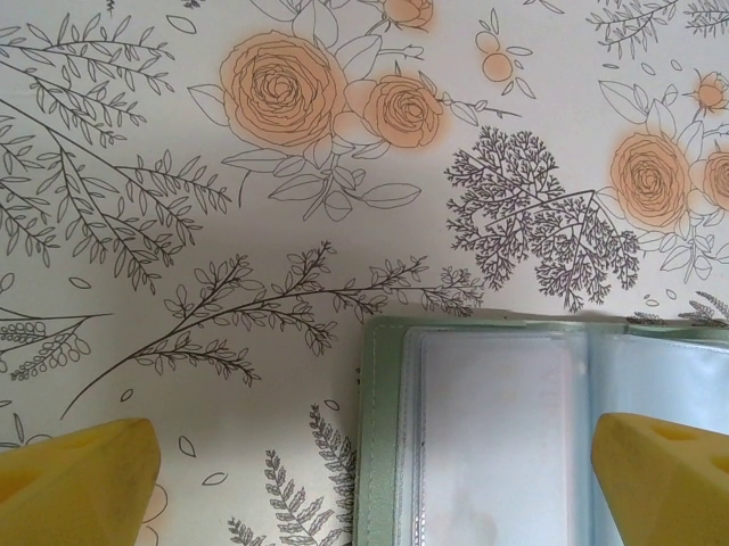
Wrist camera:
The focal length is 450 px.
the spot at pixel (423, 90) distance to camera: 15.6 centimetres
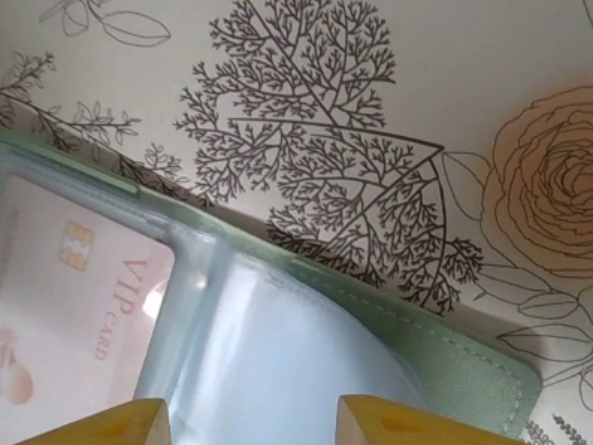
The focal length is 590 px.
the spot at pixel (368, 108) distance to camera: 13.1 centimetres
